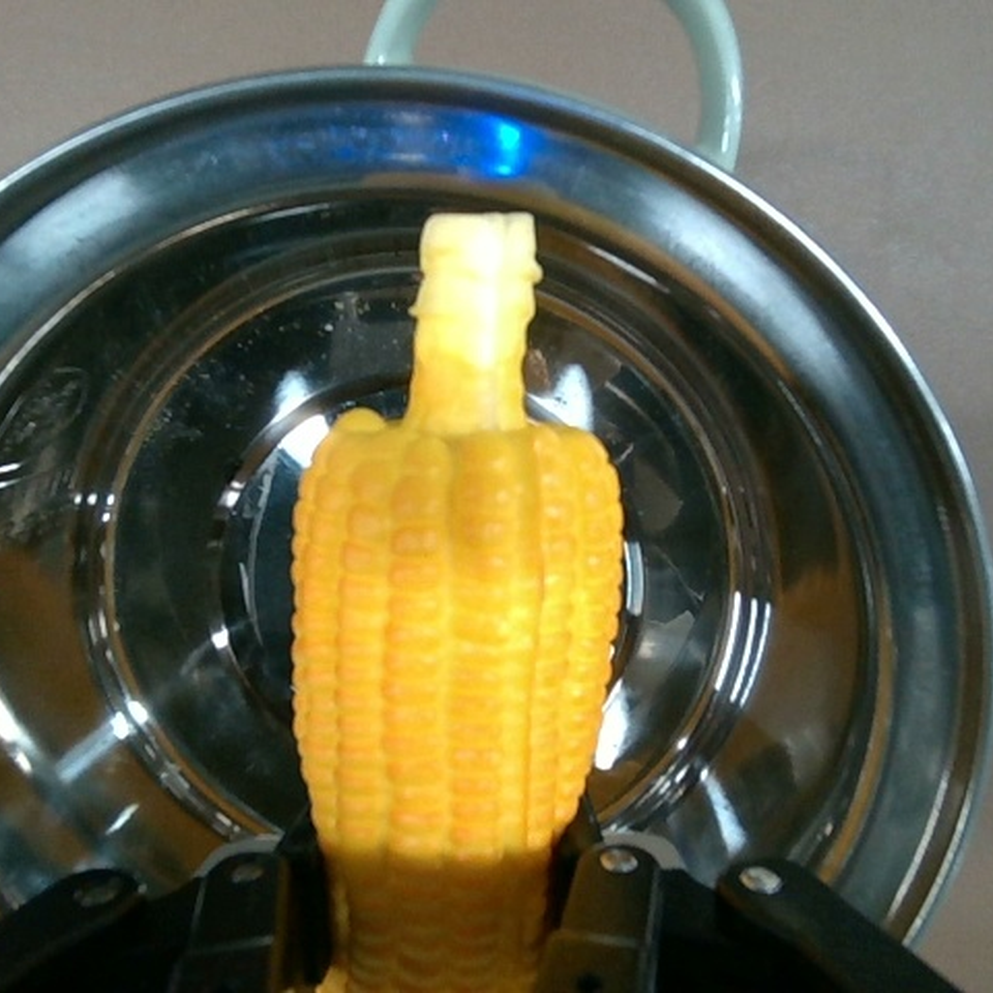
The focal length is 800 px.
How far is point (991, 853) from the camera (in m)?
0.312
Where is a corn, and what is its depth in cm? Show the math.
Pixel: (456, 681)
Opposite edges: (294, 603), (621, 603)
Apparent span = 621 - 294 = 327 px
Physical span: about 4.8 cm
Distance from the camera = focal length * physical span / apparent span = 800 * 4.8 / 327 = 11.7 cm
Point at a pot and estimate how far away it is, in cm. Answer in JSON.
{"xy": [25, 412], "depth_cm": 16.3}
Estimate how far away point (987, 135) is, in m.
0.262
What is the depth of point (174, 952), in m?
0.103
